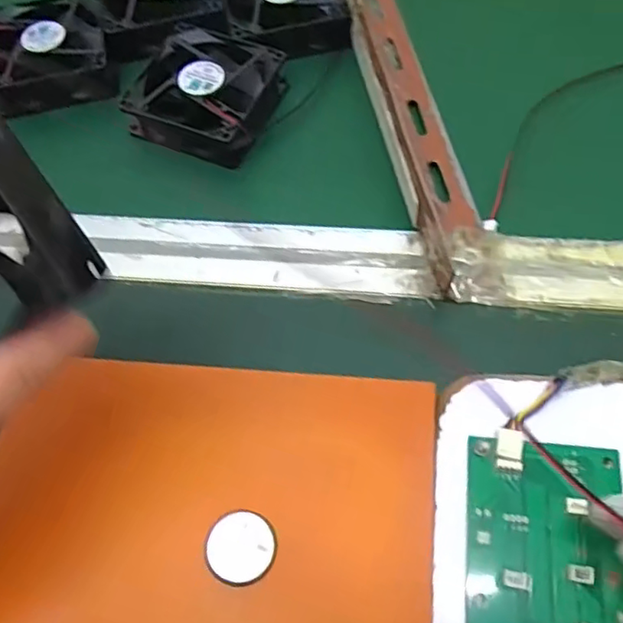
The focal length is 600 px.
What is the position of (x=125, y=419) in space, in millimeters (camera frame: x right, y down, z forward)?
(-82, 48, 265)

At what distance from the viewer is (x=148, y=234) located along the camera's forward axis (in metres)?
0.35

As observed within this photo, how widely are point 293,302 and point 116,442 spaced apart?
116 mm

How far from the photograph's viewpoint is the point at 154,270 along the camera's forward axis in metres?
0.34

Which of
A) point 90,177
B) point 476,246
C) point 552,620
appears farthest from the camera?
point 90,177

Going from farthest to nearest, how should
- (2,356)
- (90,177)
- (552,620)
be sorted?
(90,177)
(552,620)
(2,356)

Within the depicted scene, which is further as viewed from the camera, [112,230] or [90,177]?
[90,177]

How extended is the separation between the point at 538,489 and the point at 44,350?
204 mm

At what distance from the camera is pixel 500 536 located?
253 mm

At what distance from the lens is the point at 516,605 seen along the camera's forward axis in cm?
23.9

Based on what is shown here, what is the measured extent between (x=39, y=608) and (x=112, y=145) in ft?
0.91

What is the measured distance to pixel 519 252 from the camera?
0.33 metres

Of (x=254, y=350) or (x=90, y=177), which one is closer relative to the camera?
(x=254, y=350)

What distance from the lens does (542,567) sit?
0.805 ft

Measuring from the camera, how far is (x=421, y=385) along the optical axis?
0.28m

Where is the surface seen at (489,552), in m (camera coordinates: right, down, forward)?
(0.075, 0.102, 0.252)

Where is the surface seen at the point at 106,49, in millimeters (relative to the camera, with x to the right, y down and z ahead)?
(-135, -172, 400)

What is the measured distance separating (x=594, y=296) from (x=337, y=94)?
0.21 m

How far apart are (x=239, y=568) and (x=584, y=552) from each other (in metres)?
0.14

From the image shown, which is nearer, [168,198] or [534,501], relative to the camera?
[534,501]

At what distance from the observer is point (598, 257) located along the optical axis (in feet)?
1.08

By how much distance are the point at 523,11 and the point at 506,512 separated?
46.5cm

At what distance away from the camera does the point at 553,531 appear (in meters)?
0.25
